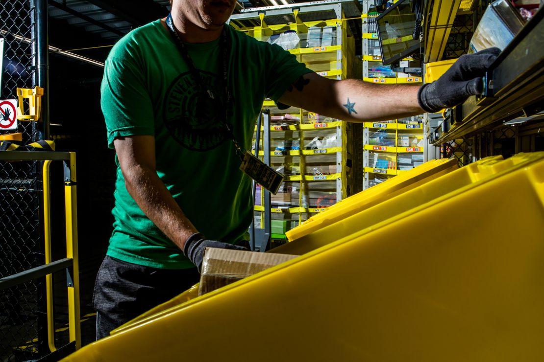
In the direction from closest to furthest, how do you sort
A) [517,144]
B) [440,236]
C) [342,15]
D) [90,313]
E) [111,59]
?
[440,236] → [111,59] → [517,144] → [90,313] → [342,15]

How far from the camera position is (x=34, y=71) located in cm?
301

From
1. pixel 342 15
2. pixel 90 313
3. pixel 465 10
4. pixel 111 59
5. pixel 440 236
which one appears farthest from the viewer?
pixel 342 15

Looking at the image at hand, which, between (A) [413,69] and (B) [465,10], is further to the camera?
(A) [413,69]

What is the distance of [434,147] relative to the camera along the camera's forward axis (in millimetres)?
3934

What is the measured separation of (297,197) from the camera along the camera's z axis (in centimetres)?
561

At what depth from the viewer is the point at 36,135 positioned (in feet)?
9.70

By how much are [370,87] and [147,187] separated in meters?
0.80

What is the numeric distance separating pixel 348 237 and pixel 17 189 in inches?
123

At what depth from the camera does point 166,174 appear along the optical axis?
1.37m

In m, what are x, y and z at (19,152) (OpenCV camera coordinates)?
(-1.33, -0.15, 2.11)

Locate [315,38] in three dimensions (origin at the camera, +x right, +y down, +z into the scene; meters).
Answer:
(0.59, -1.94, 5.45)

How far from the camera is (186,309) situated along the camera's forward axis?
669 mm

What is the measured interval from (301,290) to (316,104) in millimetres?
1002

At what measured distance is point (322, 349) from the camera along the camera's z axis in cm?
64

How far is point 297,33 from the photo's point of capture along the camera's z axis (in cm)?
555

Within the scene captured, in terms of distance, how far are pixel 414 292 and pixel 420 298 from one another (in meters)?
0.01

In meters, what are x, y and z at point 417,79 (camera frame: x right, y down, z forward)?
(1.88, -1.31, 5.18)

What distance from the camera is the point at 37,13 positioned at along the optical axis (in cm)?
297

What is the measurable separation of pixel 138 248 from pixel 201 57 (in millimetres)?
704

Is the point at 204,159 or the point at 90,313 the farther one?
the point at 90,313

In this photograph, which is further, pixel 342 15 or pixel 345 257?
pixel 342 15

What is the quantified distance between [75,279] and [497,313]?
2494 millimetres
